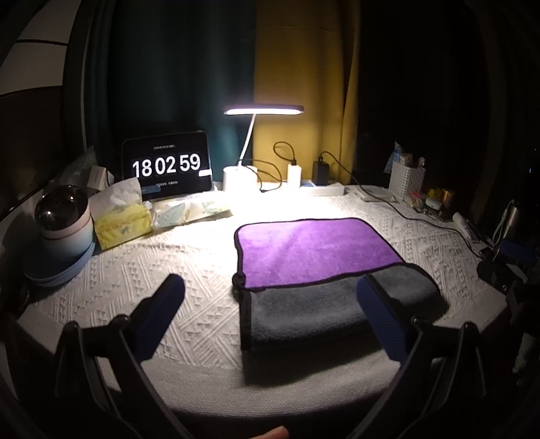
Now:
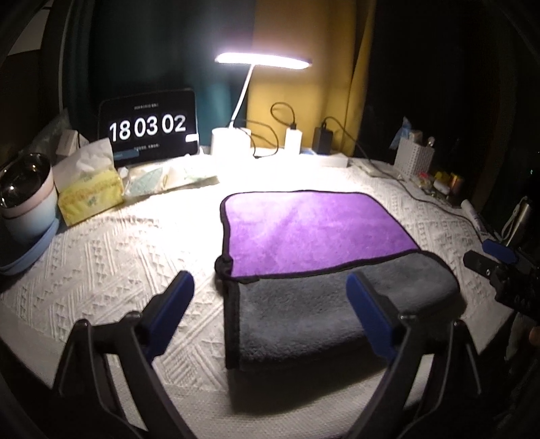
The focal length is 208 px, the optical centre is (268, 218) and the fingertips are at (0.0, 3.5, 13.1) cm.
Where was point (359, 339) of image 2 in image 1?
[341, 329]
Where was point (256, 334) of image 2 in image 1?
[263, 324]
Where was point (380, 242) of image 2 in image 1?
[367, 258]
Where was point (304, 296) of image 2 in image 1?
[300, 300]
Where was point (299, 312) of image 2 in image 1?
[295, 311]
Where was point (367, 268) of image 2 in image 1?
[353, 279]
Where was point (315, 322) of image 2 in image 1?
[307, 318]
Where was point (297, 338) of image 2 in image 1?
[292, 327]
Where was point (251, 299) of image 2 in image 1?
[259, 302]
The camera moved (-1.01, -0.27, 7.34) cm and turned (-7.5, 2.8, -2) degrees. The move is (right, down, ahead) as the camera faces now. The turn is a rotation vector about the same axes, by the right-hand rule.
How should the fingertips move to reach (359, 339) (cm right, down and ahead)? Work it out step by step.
In image 1: (341, 329)
Lens distortion: too large to triangulate
Depth ≈ 13.9 cm
Right of the camera ≈ 7.6 cm
Down from the camera ≈ 10.1 cm
From the fingertips = (right, down, depth) − fingertips = (7.6, 10.1, 13.9) − (0.0, 3.5, 13.1) = (7.6, 6.6, 0.8) cm
Would the fingertips close on that exact spot? no
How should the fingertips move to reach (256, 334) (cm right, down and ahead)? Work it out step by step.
In image 1: (263, 324)
Lens distortion: large, but it has little effect on this depth
Corrected for the turn = (263, 324) rotated by (7.5, -2.8, 2) degrees = (250, 292)
Shift in y = 292 − 334 = -42 px
Pixels from centre = 292 − 218 = 74 px
Depth = (focal length × move down − pixels from centre × move ahead) / shift = (208 × (-0.27) − 74 × 7.34) / (-42) = (-56.16 − 543.16) / (-42) = -599.32 / (-42) = 14.3 cm
Right of the camera ≈ -1.0 cm
Down from the camera ≈ 9.1 cm
From the fingertips = (right, down, depth) − fingertips = (-1.0, 9.1, 14.3) − (0.0, 3.5, 13.1) = (-1.0, 5.6, 1.2) cm
Would the fingertips close on that exact spot? no
